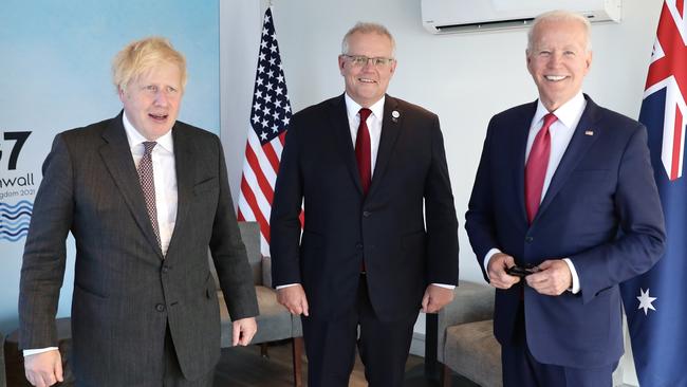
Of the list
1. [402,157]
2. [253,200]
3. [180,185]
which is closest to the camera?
[180,185]

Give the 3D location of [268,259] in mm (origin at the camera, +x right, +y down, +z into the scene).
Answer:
(-496, 440, 4488)

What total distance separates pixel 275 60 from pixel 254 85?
600mm

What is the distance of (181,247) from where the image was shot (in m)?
1.94

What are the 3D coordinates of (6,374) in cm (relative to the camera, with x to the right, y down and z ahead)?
(-181, 97, 362)

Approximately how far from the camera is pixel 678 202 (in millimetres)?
3098

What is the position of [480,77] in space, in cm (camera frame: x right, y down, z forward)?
(85, -72, 420)

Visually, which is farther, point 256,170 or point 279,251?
point 256,170

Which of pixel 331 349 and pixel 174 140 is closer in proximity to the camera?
pixel 174 140

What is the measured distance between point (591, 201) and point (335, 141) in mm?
936

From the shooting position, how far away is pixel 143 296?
1900mm

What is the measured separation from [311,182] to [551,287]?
0.97m

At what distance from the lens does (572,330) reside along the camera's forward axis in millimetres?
1988

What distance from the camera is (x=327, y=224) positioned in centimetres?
245

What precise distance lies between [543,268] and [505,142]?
1.52ft

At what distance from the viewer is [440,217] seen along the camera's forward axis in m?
2.50

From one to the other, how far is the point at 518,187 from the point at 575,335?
469mm

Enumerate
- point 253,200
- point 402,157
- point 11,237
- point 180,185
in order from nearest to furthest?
point 180,185 < point 402,157 < point 11,237 < point 253,200

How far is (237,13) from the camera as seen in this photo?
5.41 metres

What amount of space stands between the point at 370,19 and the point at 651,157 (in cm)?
229

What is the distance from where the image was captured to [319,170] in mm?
2461

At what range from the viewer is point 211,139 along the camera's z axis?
215 centimetres

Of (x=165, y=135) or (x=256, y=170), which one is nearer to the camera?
(x=165, y=135)
